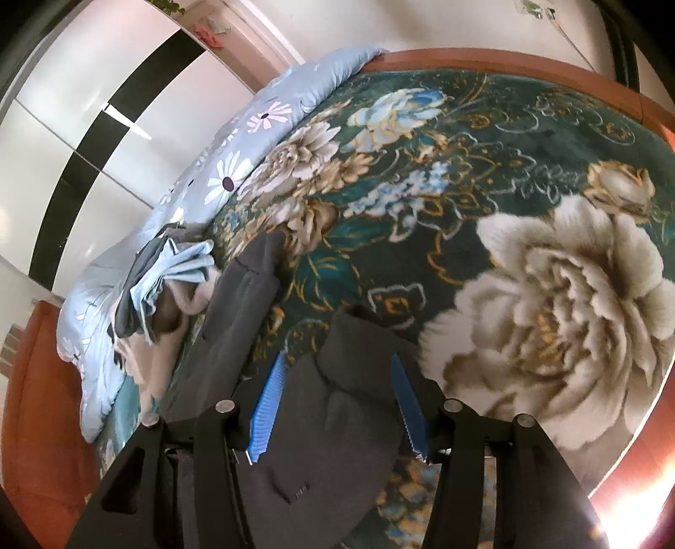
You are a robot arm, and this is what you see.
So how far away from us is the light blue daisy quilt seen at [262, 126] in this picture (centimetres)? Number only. 57.0
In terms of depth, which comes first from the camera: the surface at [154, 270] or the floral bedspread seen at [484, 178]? floral bedspread seen at [484, 178]
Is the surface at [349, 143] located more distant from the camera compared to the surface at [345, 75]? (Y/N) N
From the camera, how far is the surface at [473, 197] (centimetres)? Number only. 22.1
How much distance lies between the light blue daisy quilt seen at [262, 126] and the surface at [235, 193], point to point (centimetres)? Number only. 20.1
